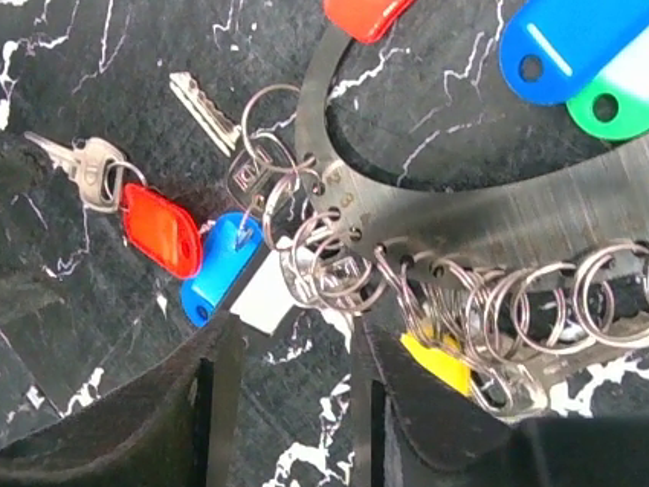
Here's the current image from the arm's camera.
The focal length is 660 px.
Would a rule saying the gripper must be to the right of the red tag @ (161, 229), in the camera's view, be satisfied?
yes
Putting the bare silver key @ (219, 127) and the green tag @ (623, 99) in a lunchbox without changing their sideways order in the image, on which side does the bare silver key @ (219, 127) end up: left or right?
left
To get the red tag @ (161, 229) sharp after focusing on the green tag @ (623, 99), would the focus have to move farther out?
yes
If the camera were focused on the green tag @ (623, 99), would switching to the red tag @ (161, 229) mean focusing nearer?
no
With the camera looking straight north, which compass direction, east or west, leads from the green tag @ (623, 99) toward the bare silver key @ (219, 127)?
west
